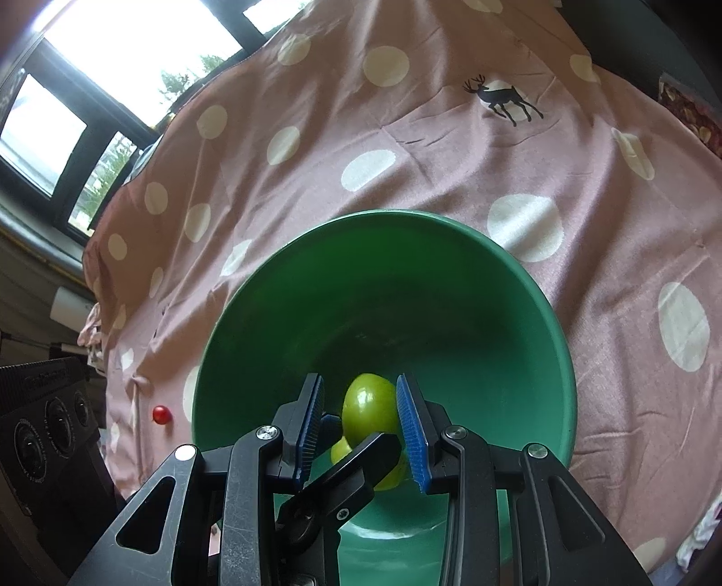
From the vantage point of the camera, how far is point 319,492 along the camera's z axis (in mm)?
77

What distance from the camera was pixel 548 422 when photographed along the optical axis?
3.13 inches

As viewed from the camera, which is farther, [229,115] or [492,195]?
[229,115]

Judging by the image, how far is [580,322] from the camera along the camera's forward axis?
138mm

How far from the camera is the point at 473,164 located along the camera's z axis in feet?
0.715

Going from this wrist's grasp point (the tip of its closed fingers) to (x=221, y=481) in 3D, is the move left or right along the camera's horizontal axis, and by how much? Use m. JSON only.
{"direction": "left", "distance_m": 0.041}

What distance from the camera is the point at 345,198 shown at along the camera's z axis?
277 mm

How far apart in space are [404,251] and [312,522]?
0.133 m

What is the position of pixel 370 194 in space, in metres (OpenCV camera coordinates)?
(0.010, -0.110, 0.252)

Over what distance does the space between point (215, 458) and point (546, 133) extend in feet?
1.198

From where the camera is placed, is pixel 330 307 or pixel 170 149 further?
pixel 170 149

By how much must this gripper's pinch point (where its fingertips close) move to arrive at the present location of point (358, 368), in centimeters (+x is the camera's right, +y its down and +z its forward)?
(-0.2, 0.5, 6.4)

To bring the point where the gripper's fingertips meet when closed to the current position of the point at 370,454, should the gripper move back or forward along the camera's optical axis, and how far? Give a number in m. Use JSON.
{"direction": "back", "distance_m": 0.037}

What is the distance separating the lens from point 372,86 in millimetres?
298

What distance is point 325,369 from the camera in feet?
0.670

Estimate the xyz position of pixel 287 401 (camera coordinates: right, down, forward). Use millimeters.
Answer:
(-57, 72, 203)

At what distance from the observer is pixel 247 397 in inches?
7.32

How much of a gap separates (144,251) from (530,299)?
27.09 inches

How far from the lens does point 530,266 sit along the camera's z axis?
167 mm

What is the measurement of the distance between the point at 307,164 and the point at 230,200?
13.8 centimetres

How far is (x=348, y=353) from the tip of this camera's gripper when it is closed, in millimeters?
71

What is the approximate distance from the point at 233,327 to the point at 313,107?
0.357 metres

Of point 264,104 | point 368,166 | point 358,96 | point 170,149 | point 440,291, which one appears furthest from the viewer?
point 170,149

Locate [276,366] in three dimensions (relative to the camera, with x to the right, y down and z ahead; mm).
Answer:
(-63, 43, 202)

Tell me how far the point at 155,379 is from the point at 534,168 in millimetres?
556

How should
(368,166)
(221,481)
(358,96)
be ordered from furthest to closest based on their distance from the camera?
(358,96), (368,166), (221,481)

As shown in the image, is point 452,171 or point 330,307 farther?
point 452,171
